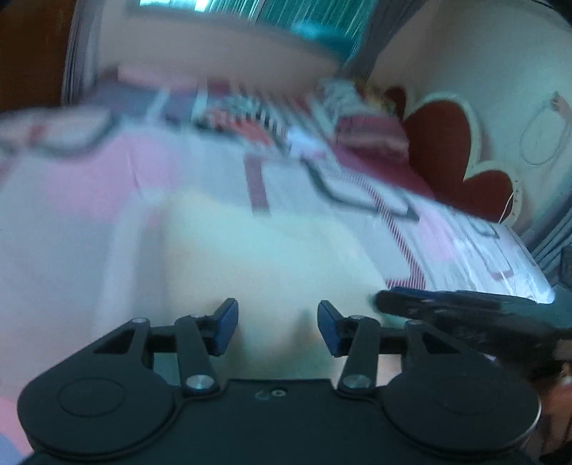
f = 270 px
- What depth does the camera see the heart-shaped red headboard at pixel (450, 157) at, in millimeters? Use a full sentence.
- From the viewpoint of this photo, the heart-shaped red headboard at pixel (450, 157) is 1302 mm away.
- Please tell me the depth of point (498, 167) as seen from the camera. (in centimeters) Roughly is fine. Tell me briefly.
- The z-distance from the camera to point (498, 167) is 101 cm.
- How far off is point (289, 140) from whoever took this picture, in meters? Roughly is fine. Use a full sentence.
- Seen from the camera, point (289, 140) lies at a depth of 1.07 m.
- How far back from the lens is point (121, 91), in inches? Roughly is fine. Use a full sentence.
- From the viewpoint of this photo, point (121, 91) is 39 in away.
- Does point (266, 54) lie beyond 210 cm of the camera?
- no
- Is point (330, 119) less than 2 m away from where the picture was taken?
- yes
